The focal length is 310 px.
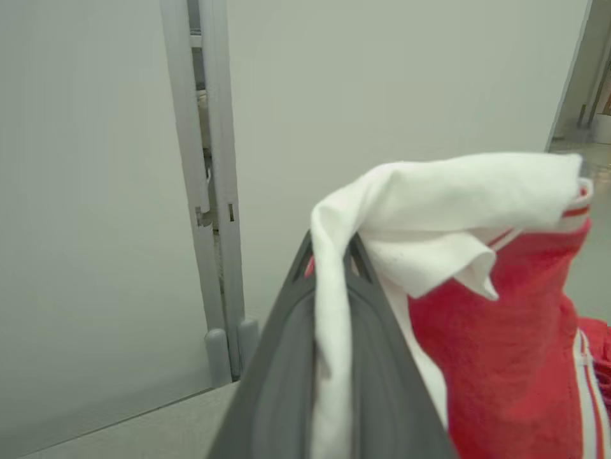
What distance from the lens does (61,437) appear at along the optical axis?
1.922 ft

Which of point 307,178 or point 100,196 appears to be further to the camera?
point 307,178

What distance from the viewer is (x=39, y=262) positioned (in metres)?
0.461

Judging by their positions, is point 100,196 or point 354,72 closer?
point 100,196

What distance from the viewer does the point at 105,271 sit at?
50.9 centimetres

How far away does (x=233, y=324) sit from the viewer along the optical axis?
671mm

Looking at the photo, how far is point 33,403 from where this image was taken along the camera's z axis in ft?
1.785

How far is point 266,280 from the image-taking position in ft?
2.147

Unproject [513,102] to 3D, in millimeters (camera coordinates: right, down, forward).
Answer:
(549, -334, 765)

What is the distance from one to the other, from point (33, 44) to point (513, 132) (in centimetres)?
101.7

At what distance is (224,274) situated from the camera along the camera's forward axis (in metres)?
0.610

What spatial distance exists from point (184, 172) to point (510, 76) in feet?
2.610

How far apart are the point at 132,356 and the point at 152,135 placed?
40.9cm

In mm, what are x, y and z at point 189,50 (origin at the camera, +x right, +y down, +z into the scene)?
(-163, -253, 433)

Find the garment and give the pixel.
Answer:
[500,332]

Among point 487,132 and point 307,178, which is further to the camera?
point 487,132

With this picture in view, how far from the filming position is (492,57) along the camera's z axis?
67.2 cm
